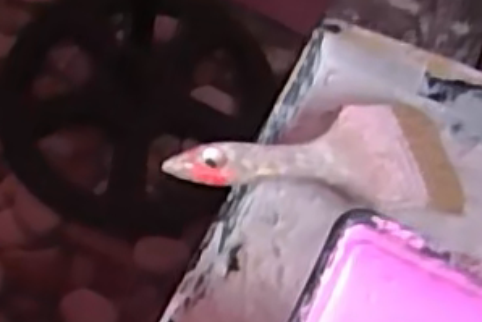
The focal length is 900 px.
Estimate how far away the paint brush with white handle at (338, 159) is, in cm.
55.7
